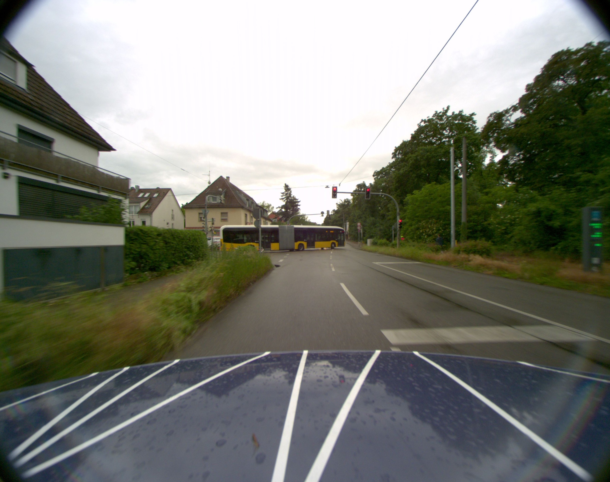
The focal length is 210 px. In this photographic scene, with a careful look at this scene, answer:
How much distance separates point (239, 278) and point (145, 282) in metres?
4.06

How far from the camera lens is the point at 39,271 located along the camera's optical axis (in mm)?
4694

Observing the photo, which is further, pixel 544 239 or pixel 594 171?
pixel 594 171

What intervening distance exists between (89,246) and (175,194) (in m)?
44.7

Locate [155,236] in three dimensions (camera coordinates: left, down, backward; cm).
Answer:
(596, -27, -848)

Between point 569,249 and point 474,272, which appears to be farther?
point 569,249

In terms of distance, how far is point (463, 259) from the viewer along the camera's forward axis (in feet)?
35.8

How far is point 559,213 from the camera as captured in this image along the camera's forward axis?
1147 cm

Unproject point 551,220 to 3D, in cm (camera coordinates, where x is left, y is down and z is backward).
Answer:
(-1348, -124, -1179)

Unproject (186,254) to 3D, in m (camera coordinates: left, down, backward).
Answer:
(6.00, 0.57, -10.74)

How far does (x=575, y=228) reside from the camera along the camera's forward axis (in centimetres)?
1126

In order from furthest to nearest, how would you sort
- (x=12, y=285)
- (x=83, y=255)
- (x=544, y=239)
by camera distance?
(x=544, y=239), (x=83, y=255), (x=12, y=285)

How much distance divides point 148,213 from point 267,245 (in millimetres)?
25470

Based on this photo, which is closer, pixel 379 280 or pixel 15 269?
pixel 15 269

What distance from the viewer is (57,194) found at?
897 centimetres

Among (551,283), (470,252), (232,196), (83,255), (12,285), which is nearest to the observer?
(12,285)

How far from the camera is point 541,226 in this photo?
1209 cm

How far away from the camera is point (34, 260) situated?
4.59m

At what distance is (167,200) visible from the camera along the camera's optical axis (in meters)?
41.8

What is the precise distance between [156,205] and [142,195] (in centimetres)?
497

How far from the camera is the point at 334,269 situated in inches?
450

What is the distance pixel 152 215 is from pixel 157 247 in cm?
3658

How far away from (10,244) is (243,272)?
15.6 ft
